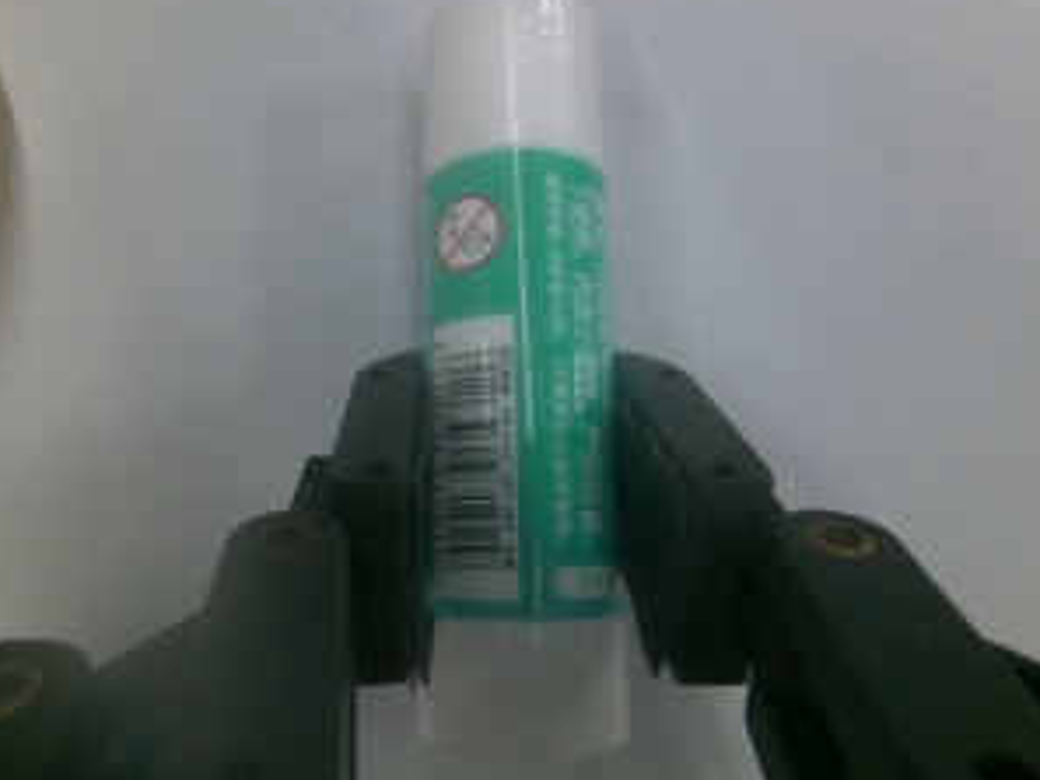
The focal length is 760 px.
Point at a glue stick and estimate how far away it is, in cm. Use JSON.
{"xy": [527, 669], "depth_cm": 6.9}
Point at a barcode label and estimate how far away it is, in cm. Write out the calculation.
Location: (477, 554)
Opposite edges: (476, 320), (476, 599)
Size in pixels = 599 - 320 = 279 px
Real size ≈ 2.7 cm
Distance = focal length * real size / size in pixels = 760 * 2.7 / 279 = 7.4 cm
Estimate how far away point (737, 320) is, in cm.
11.6
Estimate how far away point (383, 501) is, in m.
0.07
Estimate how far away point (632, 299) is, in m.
0.12
